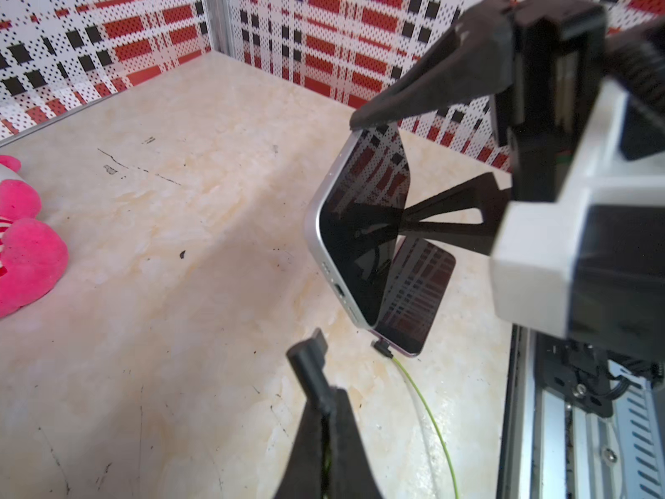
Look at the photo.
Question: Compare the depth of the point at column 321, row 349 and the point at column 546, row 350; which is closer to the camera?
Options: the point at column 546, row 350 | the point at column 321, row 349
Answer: the point at column 321, row 349

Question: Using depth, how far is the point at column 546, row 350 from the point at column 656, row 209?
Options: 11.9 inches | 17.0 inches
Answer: 11.9 inches

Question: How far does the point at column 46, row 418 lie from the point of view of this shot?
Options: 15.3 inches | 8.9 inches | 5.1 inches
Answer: 8.9 inches

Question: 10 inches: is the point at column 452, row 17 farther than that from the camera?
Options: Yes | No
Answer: Yes

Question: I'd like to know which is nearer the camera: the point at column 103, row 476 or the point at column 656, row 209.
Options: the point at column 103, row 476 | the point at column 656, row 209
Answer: the point at column 656, row 209

